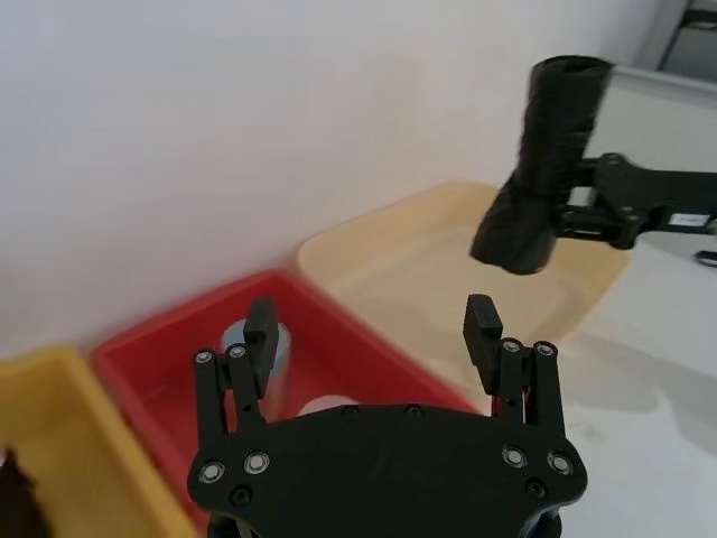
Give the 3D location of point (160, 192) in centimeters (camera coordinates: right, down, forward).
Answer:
(-14.5, -5.7, 32.3)

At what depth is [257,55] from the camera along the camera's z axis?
0.330 meters

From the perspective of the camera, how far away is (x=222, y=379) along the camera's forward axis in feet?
0.482

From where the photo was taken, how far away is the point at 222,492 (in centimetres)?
10.0

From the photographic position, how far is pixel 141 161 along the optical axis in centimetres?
30.2

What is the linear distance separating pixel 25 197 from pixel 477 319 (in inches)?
10.54

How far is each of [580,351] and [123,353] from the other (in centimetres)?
50.5

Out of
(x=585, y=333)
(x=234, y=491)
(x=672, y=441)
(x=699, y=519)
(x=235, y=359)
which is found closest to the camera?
(x=234, y=491)

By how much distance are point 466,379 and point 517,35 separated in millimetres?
436

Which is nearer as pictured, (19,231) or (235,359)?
(235,359)

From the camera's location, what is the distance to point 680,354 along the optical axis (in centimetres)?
54.8

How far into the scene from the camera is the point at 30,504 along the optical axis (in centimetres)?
25.7

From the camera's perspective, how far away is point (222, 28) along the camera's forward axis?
300mm

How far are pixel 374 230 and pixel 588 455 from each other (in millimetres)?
330

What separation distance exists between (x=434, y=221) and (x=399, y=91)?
0.227 meters

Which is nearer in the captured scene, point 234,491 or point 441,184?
point 234,491

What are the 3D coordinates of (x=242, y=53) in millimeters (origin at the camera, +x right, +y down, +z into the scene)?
(-84, -159, 320)

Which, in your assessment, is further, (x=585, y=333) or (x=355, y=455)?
(x=585, y=333)

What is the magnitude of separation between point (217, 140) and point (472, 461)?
12.11 inches

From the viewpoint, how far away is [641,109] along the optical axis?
752 millimetres

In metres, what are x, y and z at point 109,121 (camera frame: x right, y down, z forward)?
(-0.156, -0.094, 0.275)

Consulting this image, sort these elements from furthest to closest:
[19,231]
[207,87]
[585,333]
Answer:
[585,333] > [207,87] > [19,231]

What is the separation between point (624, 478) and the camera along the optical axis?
0.407 m
